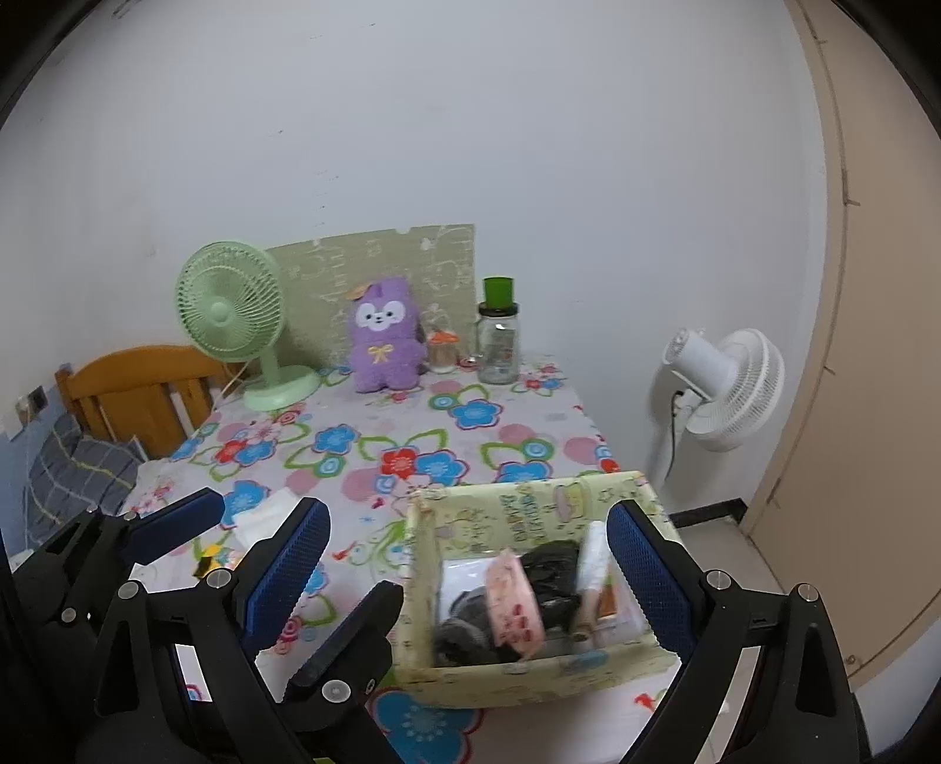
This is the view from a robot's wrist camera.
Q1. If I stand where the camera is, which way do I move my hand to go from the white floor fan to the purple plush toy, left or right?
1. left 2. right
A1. 1

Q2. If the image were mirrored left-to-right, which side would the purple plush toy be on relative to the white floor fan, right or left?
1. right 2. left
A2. 1

